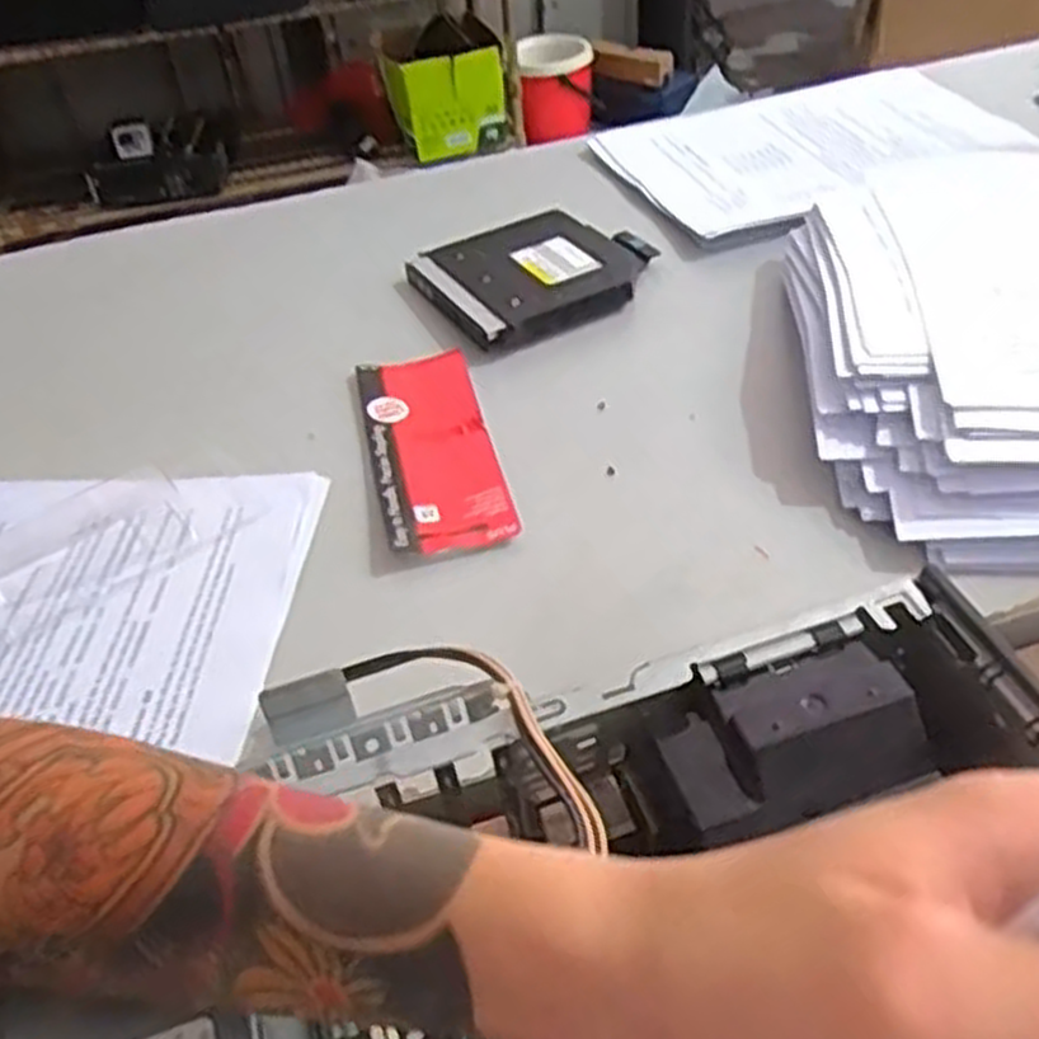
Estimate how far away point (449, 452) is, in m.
0.574
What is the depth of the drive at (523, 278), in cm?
69.4
